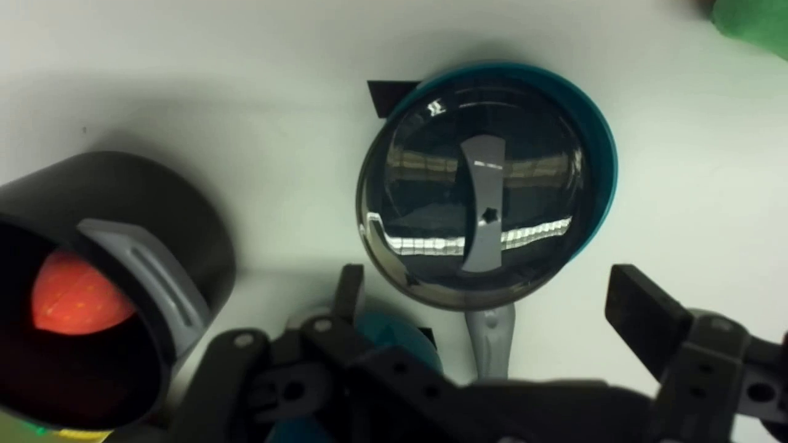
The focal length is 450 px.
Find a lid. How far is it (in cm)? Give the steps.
Location: (425, 196)
Edge pixels: (356, 208), (617, 163)
Span in the image = √((617 - 356)² + (208 - 163)²) = 265 px
True span ≈ 11.7 cm
Distance from the camera = focal length × true span / span in the image = 450 × 11.7 / 265 = 19.9 cm
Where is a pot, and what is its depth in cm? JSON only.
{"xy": [178, 196], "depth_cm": 21.6}
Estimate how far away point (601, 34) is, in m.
0.196
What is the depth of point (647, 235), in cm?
24.5
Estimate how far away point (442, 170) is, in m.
0.205
